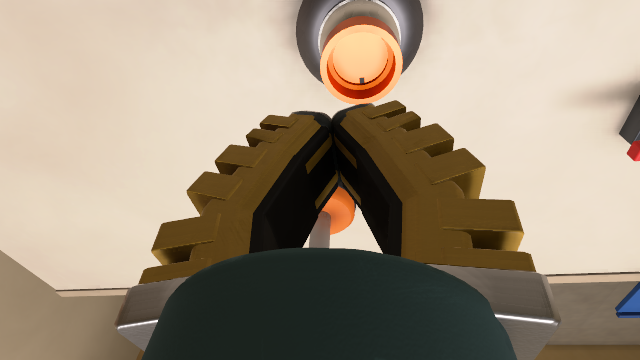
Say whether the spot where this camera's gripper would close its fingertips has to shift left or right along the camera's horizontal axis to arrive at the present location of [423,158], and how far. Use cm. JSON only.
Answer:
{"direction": "right", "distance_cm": 2.1}

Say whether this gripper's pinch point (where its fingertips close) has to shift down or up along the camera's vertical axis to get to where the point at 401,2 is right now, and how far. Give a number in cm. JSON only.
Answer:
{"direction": "up", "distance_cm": 13.9}

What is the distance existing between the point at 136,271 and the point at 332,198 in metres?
0.51

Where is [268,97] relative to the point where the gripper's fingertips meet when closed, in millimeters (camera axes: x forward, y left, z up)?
(259, 67, 89)

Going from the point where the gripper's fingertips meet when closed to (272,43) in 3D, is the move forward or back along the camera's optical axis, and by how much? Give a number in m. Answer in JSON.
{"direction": "forward", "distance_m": 0.216}

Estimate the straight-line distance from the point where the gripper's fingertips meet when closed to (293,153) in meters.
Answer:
0.02

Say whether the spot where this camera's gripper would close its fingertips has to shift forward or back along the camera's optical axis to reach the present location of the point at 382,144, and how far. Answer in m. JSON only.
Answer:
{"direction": "back", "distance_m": 0.026}

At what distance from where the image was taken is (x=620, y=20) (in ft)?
0.98

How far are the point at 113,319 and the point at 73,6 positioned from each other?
1.85 metres

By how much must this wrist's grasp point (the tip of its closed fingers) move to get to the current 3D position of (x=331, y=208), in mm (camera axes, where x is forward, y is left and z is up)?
(303, -9, -45)

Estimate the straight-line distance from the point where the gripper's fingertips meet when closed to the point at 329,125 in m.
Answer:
0.01

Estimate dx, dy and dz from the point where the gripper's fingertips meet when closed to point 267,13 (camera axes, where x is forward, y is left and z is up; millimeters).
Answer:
(197, 58, 156)

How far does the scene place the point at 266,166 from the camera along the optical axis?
9.3cm

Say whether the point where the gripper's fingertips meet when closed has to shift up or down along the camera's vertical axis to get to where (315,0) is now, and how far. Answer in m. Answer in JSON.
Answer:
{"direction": "up", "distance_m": 0.144}

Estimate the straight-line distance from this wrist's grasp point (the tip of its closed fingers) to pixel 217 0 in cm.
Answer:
27.5

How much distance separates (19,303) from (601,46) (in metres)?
1.84

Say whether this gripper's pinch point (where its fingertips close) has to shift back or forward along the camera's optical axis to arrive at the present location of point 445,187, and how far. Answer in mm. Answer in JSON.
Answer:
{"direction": "back", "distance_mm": 42}

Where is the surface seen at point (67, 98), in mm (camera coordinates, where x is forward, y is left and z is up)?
(395, 312, 101)

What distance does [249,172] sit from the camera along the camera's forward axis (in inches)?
3.63

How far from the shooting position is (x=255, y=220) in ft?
0.27
